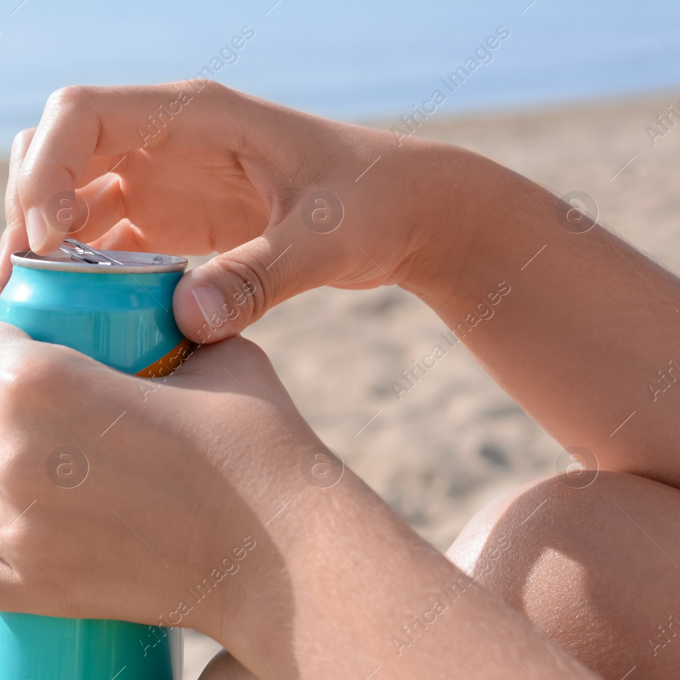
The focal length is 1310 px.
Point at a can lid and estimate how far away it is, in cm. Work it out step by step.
Location: (98, 261)
Endpoints: (11, 257), (186, 263)
Size in pixels = sqrt((186 - 11)**2 + (263 - 257)**2) = 175 px
Real size ~ 5.4 cm
Depth = focal length * real size / size in pixels = 1310 * 5.4 / 175 = 40.4 cm
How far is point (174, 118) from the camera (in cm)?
45.8
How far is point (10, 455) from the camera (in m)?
0.364
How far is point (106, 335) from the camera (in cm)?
38.1
